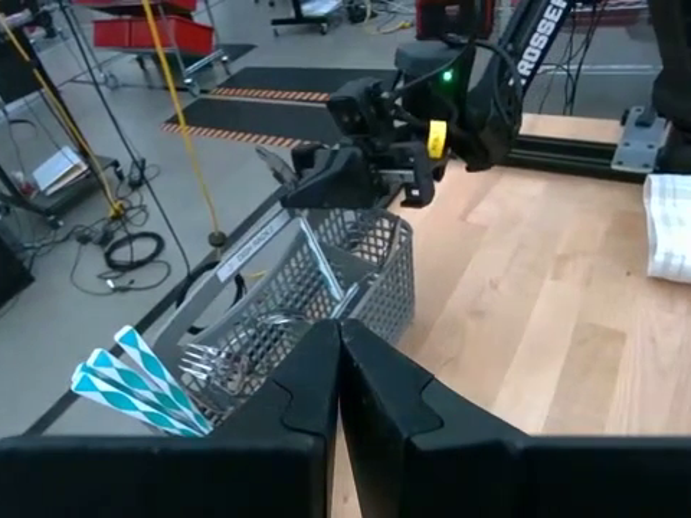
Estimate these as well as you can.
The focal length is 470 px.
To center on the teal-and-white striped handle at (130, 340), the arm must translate left.
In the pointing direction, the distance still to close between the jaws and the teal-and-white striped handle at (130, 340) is 7.4 inches.
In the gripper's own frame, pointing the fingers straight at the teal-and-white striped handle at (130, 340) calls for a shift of 5.0 inches to the left and 4.1 inches down.
